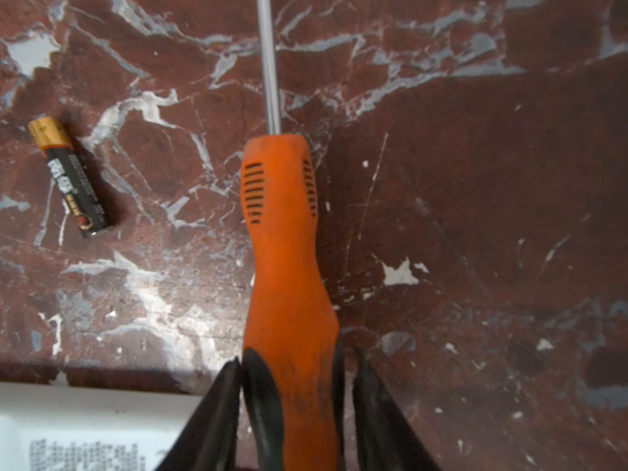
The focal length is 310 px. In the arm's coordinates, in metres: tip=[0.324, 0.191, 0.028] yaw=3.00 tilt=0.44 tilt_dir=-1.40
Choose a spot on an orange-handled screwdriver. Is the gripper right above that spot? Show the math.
Orange-handled screwdriver: at (283, 257)
Spot straight below the gripper: (290, 376)
Gap right in the image ≈ 0.000 m
Gap up in the image ≈ 0.036 m
Image right, in the arm's axes = (cos(yaw), sin(yaw)) = (cos(3.00), sin(3.00)) = (-0.990, 0.141)
Image up, in the arm's axes = (-sin(yaw), cos(yaw)) = (-0.141, -0.990)
Move = gap right × image right + gap up × image up = 0.000 × (-0.990, 0.141) + 0.036 × (-0.141, -0.990) = (-0.005, -0.036) m
Goal = tip + move = (0.324, 0.191) + (-0.005, -0.036) = (0.319, 0.155) m
Length of the move = √((-0.005)² + (-0.036)²) = 0.036 m
Lined up (within 0.02 m)? 0.036 ≥ 0.02, so no
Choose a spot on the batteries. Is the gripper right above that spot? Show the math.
Batteries: at (72, 177)
Spot straight below the gripper: (290, 376)
Gap right in the image ≈ -0.079 m
Gap up in the image ≈ 0.058 m
Image right, in the arm's axes = (cos(yaw), sin(yaw)) = (cos(3.00), sin(3.00)) = (-0.990, 0.141)
Image up, in the arm's axes = (-sin(yaw), cos(yaw)) = (-0.141, -0.990)
Move = gap right × image right + gap up × image up = -0.079 × (-0.990, 0.141) + 0.058 × (-0.141, -0.990) = (0.070, -0.069) m
Goal = tip + move = (0.324, 0.191) + (0.070, -0.069) = (0.394, 0.122) m
Length of the move = √(0.070² + (-0.069)²) = 0.098 m
Lined up (within 0.02 m)? 0.098 ≥ 0.02, so no
